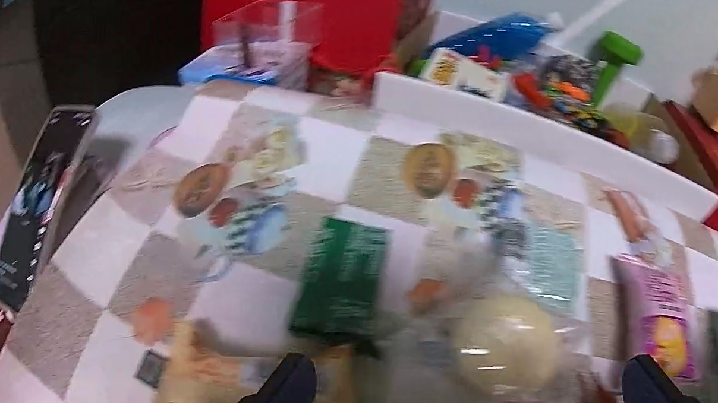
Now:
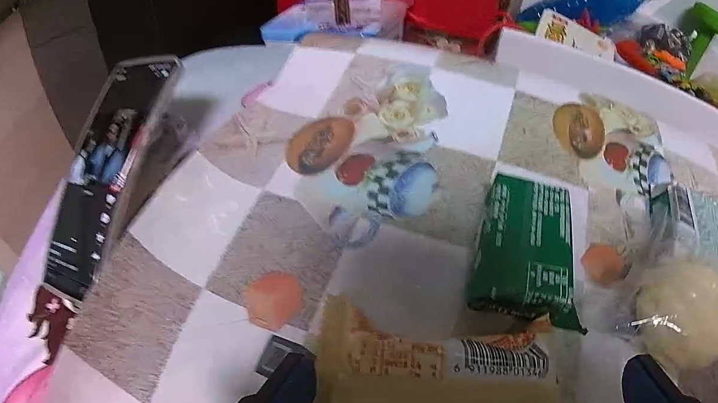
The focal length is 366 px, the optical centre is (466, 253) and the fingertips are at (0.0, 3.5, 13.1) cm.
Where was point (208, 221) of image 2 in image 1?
[111, 253]
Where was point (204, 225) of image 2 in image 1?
[107, 256]
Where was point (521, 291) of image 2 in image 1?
[322, 322]
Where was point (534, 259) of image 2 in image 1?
[337, 294]
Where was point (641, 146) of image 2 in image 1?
[494, 181]
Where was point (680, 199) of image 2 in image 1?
[514, 233]
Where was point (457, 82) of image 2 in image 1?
[322, 128]
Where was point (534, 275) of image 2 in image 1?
[335, 308]
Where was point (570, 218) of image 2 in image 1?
[387, 256]
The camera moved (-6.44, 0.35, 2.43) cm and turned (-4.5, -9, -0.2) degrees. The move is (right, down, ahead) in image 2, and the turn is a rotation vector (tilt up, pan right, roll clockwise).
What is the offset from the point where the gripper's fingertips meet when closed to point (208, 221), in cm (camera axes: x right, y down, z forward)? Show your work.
Match in image 1: (111, 253)
Lens distortion: too large to triangulate
Depth by eye ≈ 15.9 cm
Right of the camera ≈ -13.7 cm
Down from the camera ≈ -1.7 cm
From the fingertips = (right, down, depth) - fingertips = (-13.7, -1.7, 15.9) - (0.0, 3.5, 13.1) = (-13.7, -5.2, 2.8) cm
Between the fingers? no
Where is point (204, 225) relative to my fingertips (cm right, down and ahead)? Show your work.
Match in image 1: (107, 256)
Lens distortion: too large to triangulate
Depth by eye ≈ 15.7 cm
Right of the camera ≈ -13.8 cm
Down from the camera ≈ -1.5 cm
From the fingertips = (right, down, depth) - fingertips = (-13.8, -1.5, 15.7) - (0.0, 3.5, 13.1) = (-13.8, -5.0, 2.6) cm
Between the fingers? no
